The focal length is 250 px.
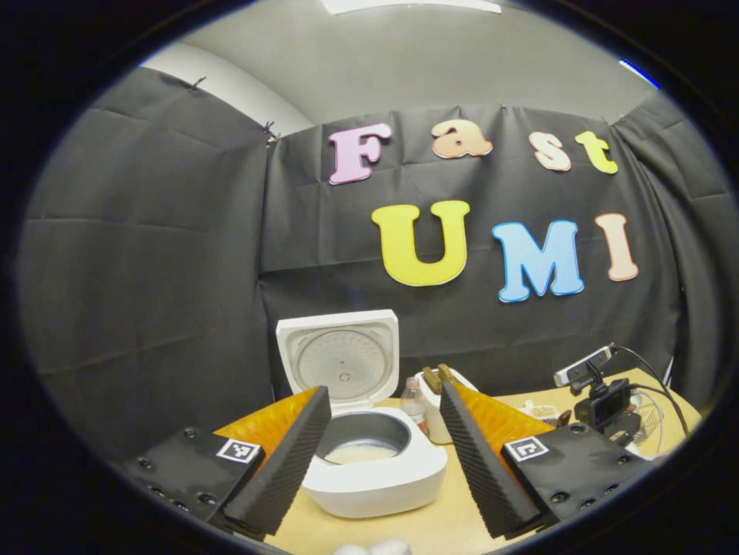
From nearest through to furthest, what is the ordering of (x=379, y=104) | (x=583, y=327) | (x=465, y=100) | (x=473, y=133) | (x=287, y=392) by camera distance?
1. (x=583, y=327)
2. (x=473, y=133)
3. (x=287, y=392)
4. (x=465, y=100)
5. (x=379, y=104)

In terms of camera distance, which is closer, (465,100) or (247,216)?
(247,216)

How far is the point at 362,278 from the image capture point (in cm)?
92.1

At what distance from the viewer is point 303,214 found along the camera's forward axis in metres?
1.008

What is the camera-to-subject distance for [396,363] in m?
0.539

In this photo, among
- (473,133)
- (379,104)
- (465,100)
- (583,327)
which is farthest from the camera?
(379,104)

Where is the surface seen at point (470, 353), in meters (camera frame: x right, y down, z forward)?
(0.366, 0.314, 0.801)

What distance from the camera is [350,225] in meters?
0.950

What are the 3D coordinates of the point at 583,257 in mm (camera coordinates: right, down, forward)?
(785, -87, 649)

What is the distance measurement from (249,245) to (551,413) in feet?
4.356

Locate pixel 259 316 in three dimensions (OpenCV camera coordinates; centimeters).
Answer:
(-47.6, 18.8, 97.5)

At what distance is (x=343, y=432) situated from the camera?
1.622ft

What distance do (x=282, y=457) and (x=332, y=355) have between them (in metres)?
0.462

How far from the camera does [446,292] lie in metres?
0.838

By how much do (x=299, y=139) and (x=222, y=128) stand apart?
0.433 m

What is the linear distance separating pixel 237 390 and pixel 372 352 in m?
0.650

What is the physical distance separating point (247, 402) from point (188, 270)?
24.19 inches

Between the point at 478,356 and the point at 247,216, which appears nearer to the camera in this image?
the point at 478,356

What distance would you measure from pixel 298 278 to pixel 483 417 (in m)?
0.957

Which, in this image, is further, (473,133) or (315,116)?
(315,116)

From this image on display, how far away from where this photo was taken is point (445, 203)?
83.7 centimetres

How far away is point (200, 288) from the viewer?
0.720m

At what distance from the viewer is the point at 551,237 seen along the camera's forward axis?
702mm
